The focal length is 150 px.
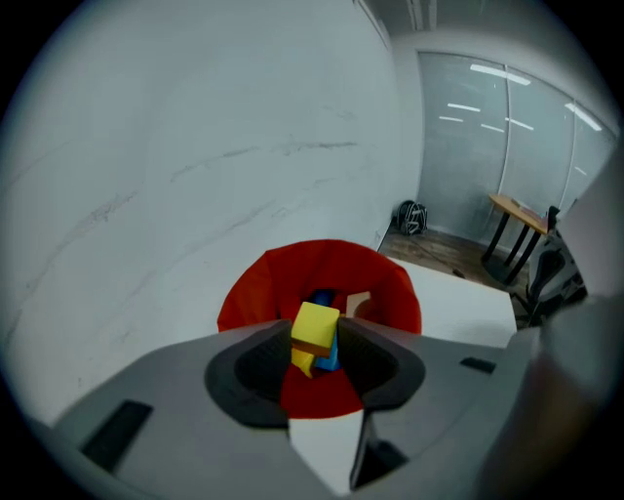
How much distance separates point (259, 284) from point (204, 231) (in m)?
0.121

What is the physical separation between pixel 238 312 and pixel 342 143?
53.5cm

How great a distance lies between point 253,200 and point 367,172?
2.133 feet

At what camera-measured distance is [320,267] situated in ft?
0.638

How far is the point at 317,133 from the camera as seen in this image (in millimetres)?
315

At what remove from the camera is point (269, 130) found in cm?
21.5

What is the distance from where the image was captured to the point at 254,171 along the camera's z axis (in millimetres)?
222

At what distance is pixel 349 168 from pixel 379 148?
48.7 centimetres

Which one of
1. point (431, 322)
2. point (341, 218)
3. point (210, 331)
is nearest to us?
point (210, 331)

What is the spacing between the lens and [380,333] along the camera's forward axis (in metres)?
0.070

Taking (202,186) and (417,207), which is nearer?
(202,186)

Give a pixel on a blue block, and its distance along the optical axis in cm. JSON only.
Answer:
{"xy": [319, 297], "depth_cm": 20.0}

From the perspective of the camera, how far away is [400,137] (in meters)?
1.166

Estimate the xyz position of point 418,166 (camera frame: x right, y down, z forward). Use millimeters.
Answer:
(1368, -1090, 1546)

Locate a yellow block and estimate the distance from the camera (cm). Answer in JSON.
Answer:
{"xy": [315, 328], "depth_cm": 9.7}

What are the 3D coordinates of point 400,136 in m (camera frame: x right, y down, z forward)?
(0.885, -1.172, 1.172)

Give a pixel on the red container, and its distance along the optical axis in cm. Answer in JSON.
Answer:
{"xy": [390, 292], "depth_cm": 13.2}

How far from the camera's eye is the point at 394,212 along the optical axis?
6.415ft

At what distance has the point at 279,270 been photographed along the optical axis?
0.173m

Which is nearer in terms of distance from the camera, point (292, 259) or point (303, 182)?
point (292, 259)
